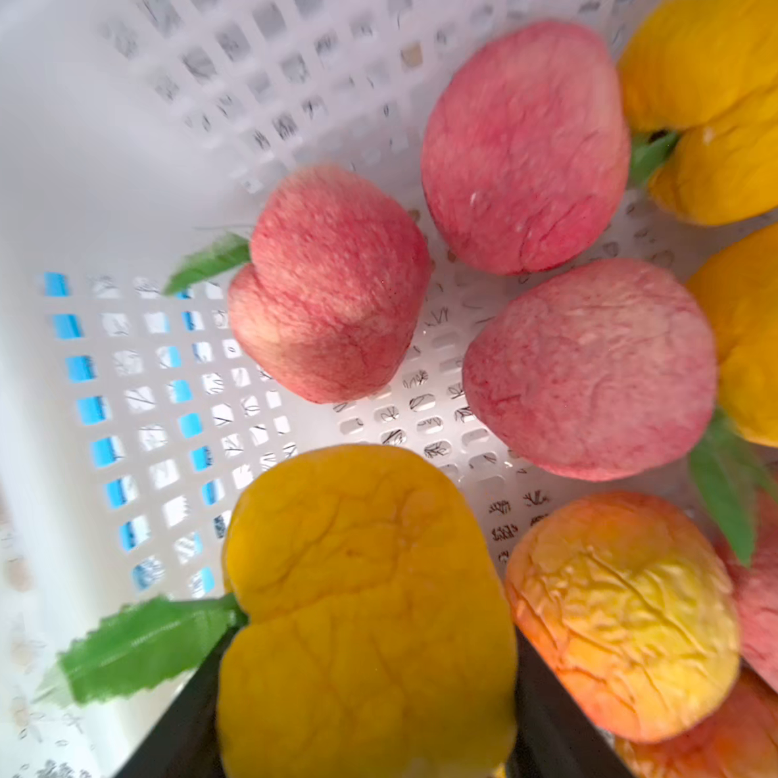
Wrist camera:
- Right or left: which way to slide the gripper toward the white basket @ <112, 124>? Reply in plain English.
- The side of the gripper that the white basket @ <112, 124> is on is the left.
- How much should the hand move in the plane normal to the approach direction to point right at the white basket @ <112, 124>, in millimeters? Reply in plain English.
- The in-plane displacement from the gripper axis to the white basket @ <112, 124> amounts to 70 millimeters to the left and 96 millimeters up.
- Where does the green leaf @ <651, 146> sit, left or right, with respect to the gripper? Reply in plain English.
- For alignment with the green leaf @ <651, 146>, the direction of travel is right.
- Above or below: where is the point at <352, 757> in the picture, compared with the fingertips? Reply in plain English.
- The point at <352, 757> appears below the fingertips in the picture.
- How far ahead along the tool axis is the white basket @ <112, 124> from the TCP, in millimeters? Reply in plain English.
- Along where the gripper points, the separation between its tips and the white basket @ <112, 124> is 75 millimeters.
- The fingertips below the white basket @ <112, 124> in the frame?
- Yes.
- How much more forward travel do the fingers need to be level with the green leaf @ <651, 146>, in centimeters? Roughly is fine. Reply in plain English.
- In the pointing direction, the distance still to close between the jaws and the green leaf @ <651, 146> is 8 centimeters.
